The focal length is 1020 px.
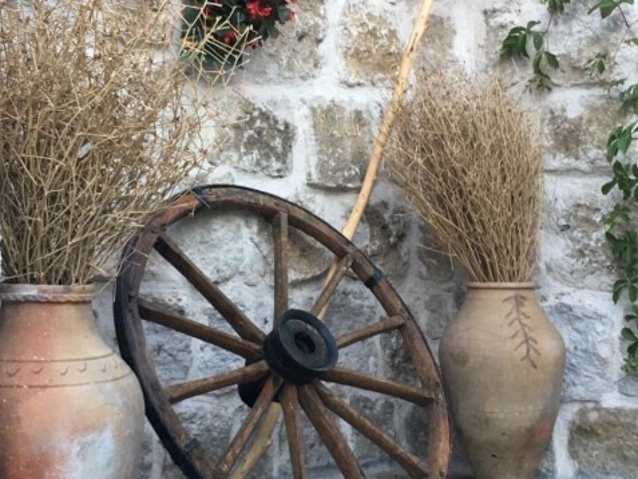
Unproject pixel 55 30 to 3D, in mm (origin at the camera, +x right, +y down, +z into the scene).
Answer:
(-416, -331, 1597)

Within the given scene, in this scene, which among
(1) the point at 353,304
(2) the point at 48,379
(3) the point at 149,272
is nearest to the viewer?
(2) the point at 48,379

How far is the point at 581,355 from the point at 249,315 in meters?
0.85

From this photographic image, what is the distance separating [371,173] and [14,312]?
1228mm

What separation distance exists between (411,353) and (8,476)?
1.16m

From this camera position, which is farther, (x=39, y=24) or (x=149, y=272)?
(x=149, y=272)

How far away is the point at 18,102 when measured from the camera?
155 centimetres

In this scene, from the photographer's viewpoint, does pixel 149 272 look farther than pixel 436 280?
No

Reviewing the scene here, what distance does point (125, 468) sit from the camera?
152cm

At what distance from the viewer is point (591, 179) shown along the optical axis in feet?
8.54

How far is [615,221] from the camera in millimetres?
2539

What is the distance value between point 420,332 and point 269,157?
55 centimetres

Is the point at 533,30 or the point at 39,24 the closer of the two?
the point at 39,24

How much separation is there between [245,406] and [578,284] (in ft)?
2.96

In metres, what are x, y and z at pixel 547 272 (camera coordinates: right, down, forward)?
(0.59, 0.08, 2.65)

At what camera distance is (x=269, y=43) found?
249 centimetres

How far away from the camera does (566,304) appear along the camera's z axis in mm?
2611

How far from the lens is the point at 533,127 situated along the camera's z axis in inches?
103

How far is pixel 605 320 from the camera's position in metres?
2.55

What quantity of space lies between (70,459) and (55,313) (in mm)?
231

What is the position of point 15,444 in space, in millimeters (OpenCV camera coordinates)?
(-433, 293, 1437)

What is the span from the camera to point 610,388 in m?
2.54

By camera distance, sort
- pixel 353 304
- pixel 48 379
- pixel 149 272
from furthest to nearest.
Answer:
pixel 353 304
pixel 149 272
pixel 48 379
